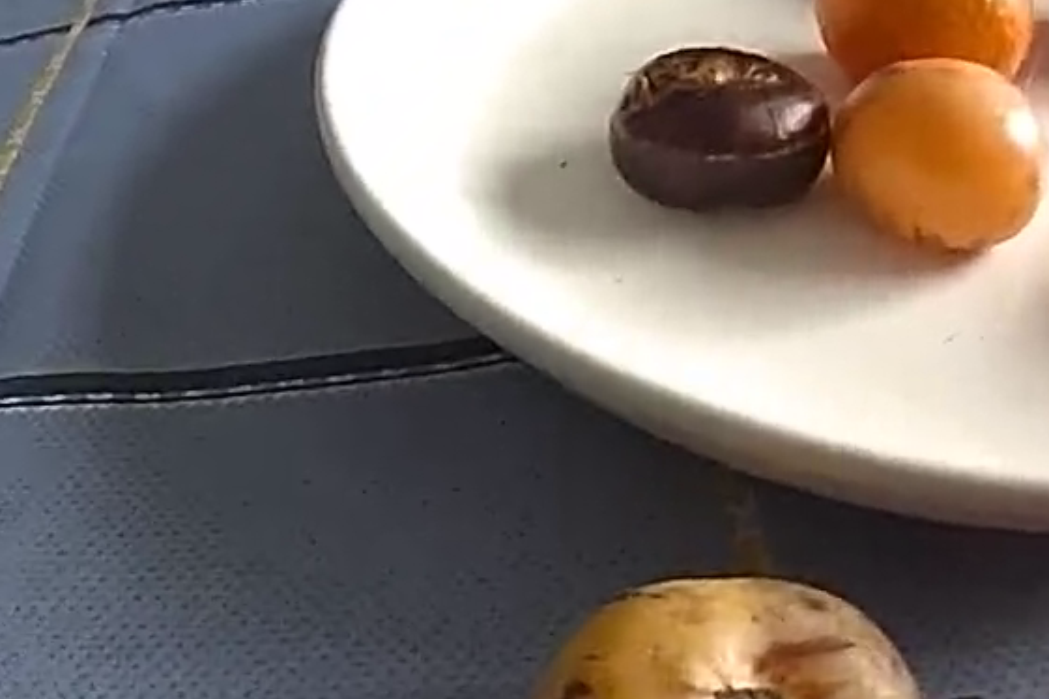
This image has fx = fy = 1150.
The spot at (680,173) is 0.8 in above the table.
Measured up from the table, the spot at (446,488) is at 0.0 in.
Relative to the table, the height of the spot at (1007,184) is 1.0 in.
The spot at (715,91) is 1.2 in above the table.
